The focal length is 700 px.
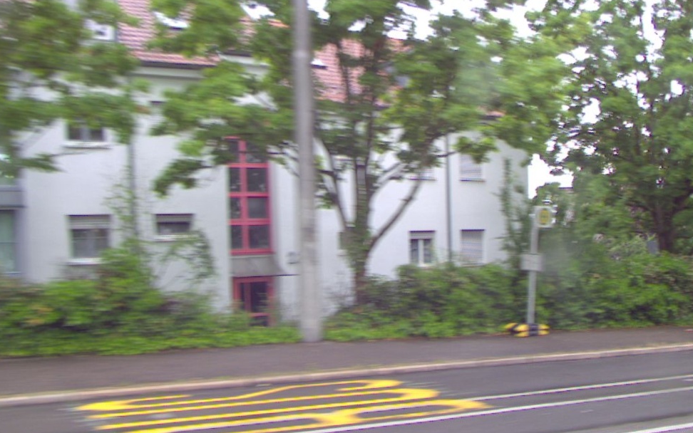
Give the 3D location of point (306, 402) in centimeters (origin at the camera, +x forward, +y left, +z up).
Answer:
(759, 44, -198)

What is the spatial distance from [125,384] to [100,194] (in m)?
9.77

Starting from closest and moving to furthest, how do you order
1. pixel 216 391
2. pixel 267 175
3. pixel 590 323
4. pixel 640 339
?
pixel 216 391 < pixel 640 339 < pixel 590 323 < pixel 267 175

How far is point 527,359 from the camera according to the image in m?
11.0

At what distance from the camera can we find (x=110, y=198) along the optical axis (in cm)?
1700

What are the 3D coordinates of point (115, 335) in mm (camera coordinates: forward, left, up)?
(10498, 3511, -1732)

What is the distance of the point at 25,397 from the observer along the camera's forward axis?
7.57 m

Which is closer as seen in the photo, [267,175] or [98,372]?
[98,372]

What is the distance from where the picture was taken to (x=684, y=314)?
16935mm

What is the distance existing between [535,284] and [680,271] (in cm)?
460

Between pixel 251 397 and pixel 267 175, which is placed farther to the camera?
pixel 267 175

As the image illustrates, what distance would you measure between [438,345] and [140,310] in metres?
4.82

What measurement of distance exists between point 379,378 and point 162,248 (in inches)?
391

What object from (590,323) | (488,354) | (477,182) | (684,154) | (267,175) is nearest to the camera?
(488,354)

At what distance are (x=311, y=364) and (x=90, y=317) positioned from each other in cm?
353

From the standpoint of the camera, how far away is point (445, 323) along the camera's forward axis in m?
13.3

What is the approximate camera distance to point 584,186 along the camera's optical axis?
1734cm

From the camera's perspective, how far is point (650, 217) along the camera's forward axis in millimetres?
19988

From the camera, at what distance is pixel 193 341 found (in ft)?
36.5

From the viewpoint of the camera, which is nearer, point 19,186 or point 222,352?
point 222,352

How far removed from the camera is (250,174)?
2391 cm

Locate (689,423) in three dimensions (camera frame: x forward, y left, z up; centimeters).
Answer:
(681, -338, -196)

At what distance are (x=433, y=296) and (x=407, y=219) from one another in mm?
7926
